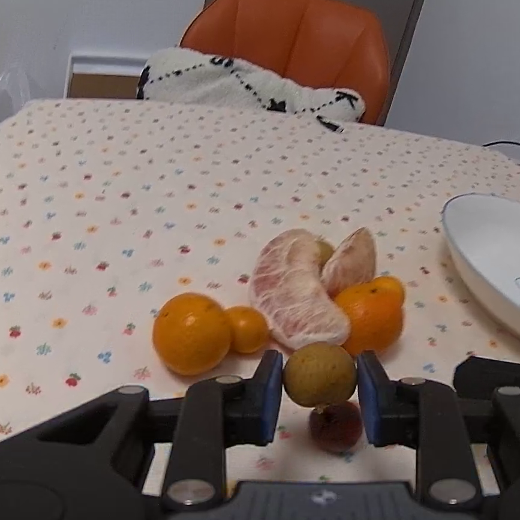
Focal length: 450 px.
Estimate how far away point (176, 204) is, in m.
0.318
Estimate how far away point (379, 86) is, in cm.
88.6
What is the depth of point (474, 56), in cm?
138.9
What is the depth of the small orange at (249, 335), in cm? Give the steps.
Real size ≈ 2.4 cm
Endpoints: (246, 306), (252, 354)
Size in pixels = √((252 - 246)² + (354 - 306)²) = 48 px
Depth = focal length · real size / size in pixels = 450 · 2.4 / 48 = 22.5 cm
